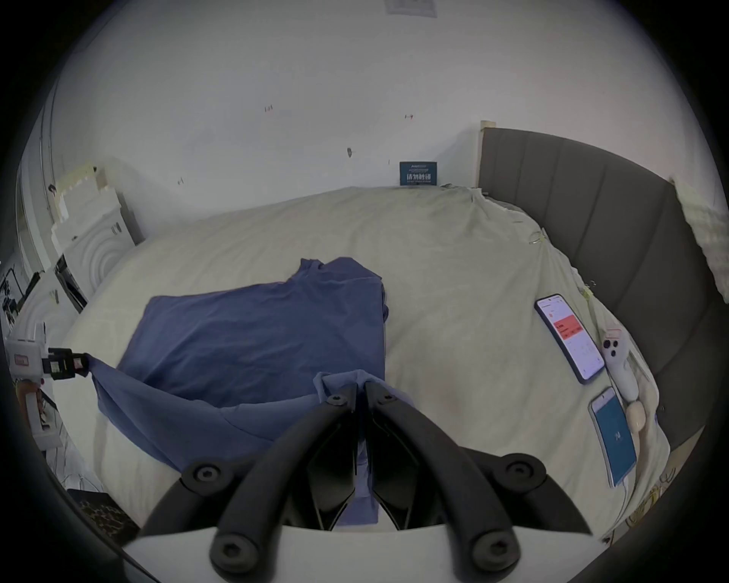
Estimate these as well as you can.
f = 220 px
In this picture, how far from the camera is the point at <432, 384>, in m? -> 0.237 metres or so.
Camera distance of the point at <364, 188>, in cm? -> Somewhere near 88.8 centimetres.
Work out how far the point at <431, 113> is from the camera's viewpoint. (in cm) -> It's roughly 70.5 centimetres from the lens.
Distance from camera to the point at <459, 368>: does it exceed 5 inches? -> Yes
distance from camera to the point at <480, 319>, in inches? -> It's about 11.5 inches away.
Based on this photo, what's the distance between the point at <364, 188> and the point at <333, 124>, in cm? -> Around 33.1 centimetres.
